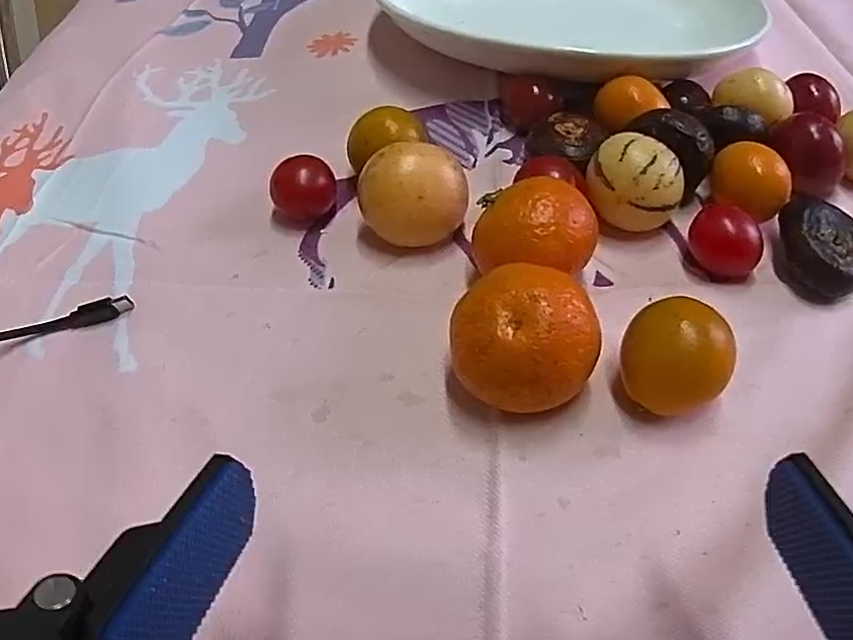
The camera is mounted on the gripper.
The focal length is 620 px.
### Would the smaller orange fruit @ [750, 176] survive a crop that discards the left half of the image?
yes

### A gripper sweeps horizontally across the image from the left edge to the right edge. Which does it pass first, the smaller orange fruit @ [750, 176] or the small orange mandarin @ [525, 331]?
the small orange mandarin

